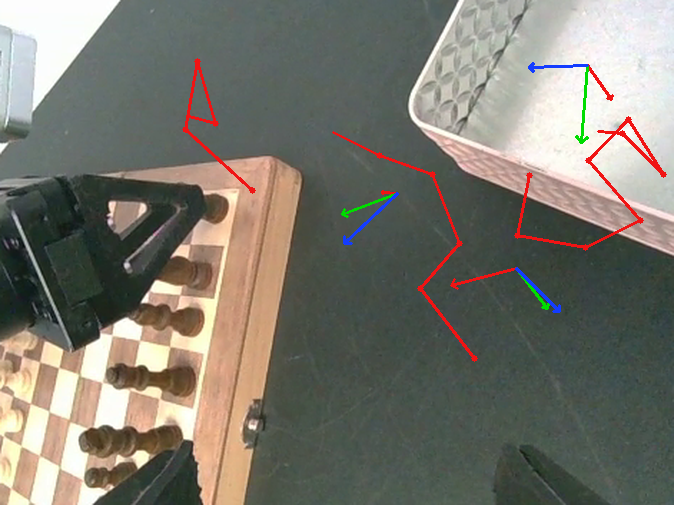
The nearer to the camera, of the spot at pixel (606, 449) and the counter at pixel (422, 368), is the spot at pixel (606, 449).
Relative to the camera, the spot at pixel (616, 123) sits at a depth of 0.228 metres.
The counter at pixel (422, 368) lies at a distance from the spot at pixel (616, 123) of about 0.130 metres.
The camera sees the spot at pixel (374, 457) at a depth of 0.257 metres.
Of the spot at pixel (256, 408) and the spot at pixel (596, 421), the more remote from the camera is the spot at pixel (256, 408).
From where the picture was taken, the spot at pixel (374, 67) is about 0.316 metres away.
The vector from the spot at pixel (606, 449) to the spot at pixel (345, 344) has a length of 0.126 metres.
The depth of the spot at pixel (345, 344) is 0.281 metres.
